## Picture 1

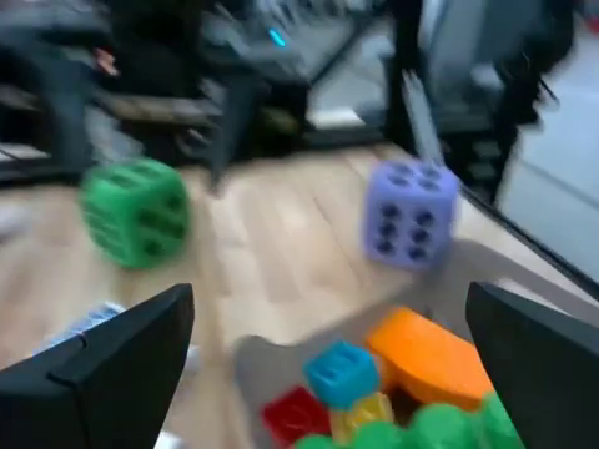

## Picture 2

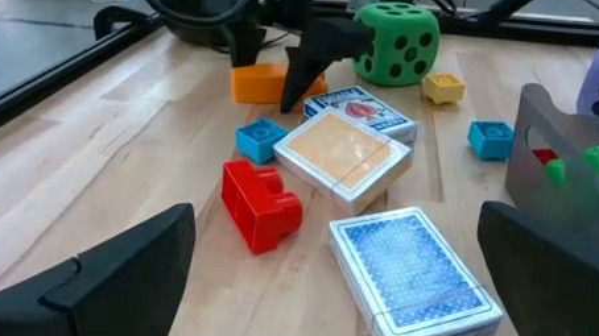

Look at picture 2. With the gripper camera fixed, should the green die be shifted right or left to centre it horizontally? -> left
